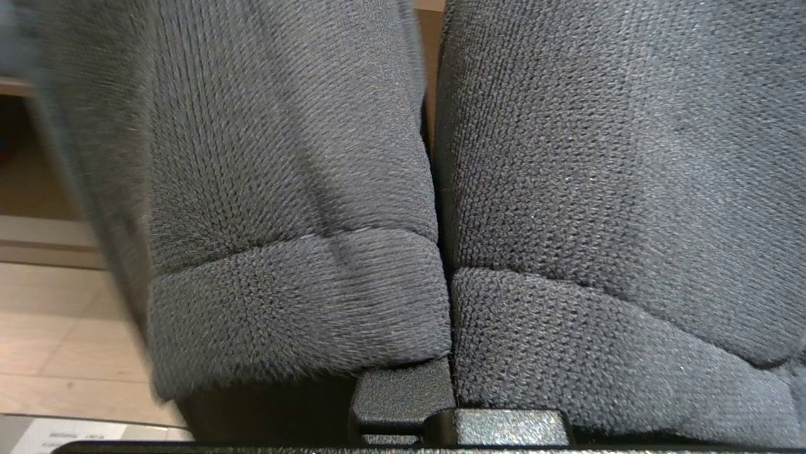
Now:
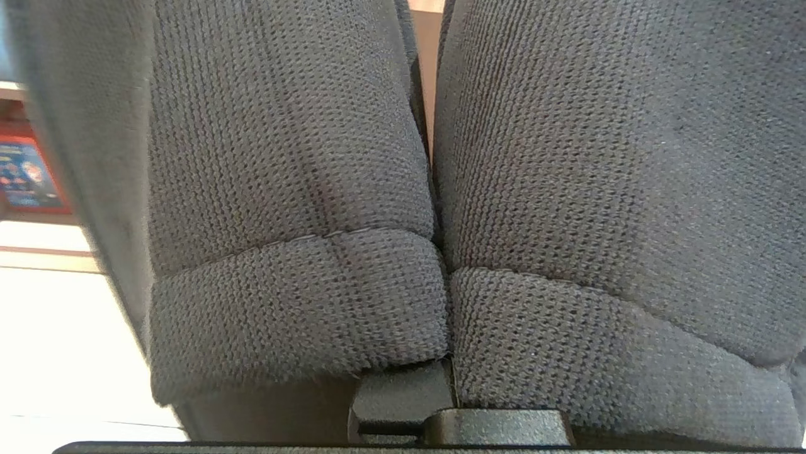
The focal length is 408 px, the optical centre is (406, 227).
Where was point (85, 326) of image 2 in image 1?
out of view
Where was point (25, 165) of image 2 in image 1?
out of view
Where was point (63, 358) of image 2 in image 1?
out of view
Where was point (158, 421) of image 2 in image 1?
out of view
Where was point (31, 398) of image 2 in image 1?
out of view
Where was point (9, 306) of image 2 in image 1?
out of view
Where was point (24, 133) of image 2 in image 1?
out of view
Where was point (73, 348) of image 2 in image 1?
out of view
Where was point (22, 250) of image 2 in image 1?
out of view
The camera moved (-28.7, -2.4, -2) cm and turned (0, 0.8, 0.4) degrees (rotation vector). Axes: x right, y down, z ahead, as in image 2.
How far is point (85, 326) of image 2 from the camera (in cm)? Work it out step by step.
Same point in image 1: out of view, so can't triangulate
Depth ≈ 79.9 cm
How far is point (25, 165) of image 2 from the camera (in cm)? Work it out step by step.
Same point in image 1: out of view, so can't triangulate
Depth ≈ 83.5 cm
